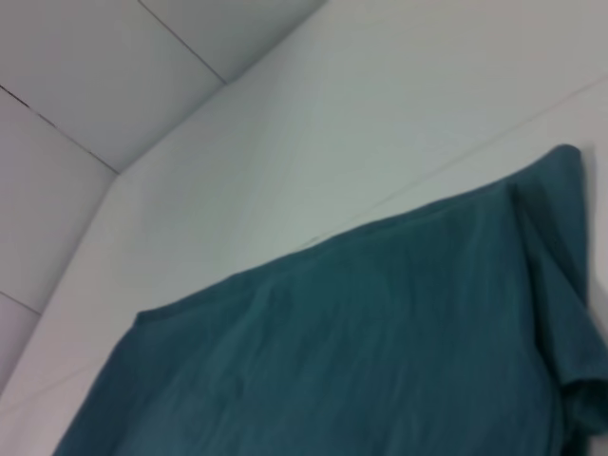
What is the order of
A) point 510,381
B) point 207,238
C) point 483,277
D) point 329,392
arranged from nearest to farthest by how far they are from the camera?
point 510,381, point 483,277, point 329,392, point 207,238

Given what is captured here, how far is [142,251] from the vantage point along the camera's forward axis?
869mm

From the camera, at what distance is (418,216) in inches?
17.36

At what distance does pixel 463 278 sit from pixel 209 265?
371 millimetres

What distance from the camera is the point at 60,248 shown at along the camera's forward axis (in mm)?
1168

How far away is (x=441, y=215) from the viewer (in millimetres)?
421

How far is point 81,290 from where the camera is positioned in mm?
978

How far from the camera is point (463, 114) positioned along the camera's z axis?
0.484 metres

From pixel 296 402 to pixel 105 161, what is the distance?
1031mm

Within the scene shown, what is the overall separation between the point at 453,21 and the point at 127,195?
0.757 meters

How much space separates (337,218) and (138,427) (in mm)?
276

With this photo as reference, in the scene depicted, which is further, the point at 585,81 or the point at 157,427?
the point at 157,427

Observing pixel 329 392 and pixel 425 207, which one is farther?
pixel 425 207

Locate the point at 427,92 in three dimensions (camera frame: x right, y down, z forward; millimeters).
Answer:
(112, -131, 548)

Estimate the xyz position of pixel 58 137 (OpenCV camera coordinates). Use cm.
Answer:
(-53.8, -20.1, 124.5)

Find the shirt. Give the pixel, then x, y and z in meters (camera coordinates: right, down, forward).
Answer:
(360, 333), at (0.036, 0.073, 0.405)

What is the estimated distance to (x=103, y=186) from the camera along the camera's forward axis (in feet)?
4.221

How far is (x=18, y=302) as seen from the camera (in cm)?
107.1
